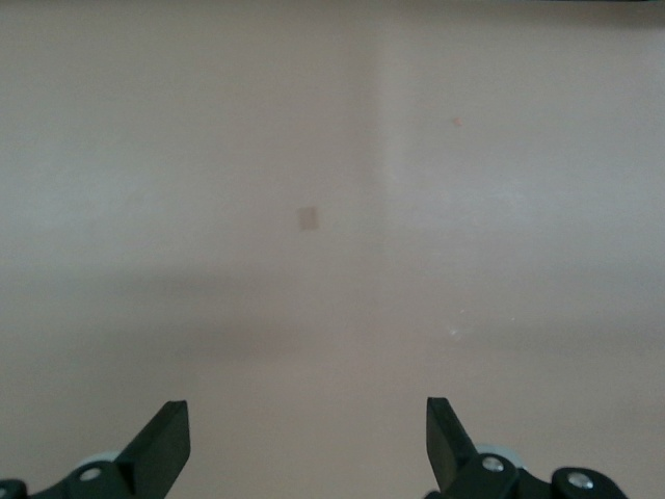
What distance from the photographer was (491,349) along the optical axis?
0.544 m

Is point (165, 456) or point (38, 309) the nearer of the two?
point (165, 456)

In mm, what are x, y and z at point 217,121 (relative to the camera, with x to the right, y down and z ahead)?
(-152, -171, 517)

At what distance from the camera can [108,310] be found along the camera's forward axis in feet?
1.731

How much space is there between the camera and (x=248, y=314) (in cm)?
53.3

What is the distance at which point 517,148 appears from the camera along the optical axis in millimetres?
529

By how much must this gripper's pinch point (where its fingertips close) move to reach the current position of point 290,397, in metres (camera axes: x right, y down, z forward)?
(-0.051, 0.131, 0.377)

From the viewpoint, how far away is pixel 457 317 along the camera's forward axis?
0.540 metres

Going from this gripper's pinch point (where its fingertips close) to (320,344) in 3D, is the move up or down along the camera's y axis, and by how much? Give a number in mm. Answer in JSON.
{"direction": "down", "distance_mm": 59}

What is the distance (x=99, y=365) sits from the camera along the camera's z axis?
1.744 feet

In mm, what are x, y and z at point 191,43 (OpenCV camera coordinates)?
(-184, -270, 511)

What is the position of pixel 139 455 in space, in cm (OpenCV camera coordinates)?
(-5.6, 5.8, 11.4)

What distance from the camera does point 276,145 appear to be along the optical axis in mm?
520

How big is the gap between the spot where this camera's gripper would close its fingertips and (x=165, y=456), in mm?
57

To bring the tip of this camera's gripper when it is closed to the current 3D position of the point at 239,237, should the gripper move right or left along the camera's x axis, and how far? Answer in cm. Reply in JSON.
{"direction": "left", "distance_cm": 11.5}

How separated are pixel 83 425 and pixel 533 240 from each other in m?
0.652

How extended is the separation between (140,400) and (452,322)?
0.431 meters

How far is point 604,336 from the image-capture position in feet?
1.795

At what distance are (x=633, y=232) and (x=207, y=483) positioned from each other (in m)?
0.672

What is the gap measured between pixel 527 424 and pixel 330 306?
31.8 centimetres

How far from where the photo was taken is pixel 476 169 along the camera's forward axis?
0.530 meters

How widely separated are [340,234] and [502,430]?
0.351 metres

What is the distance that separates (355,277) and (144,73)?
37.7cm

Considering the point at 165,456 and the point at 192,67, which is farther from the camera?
the point at 192,67
